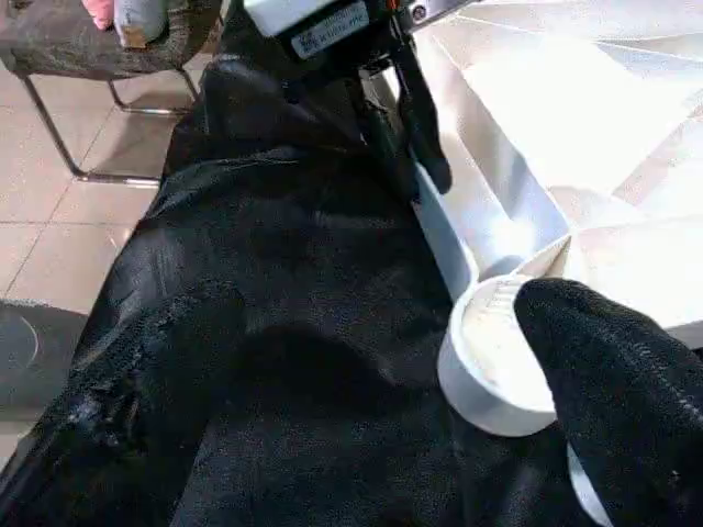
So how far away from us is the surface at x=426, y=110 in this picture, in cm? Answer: 23.0 centimeters.
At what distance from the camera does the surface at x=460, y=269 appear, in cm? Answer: 20.0 centimeters.
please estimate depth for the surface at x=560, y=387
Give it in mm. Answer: 81 millimeters.
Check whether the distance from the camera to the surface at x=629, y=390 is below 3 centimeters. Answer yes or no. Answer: No.
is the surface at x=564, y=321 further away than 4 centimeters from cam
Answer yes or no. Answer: Yes.
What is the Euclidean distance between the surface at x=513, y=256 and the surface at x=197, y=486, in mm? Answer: 182 millimeters.
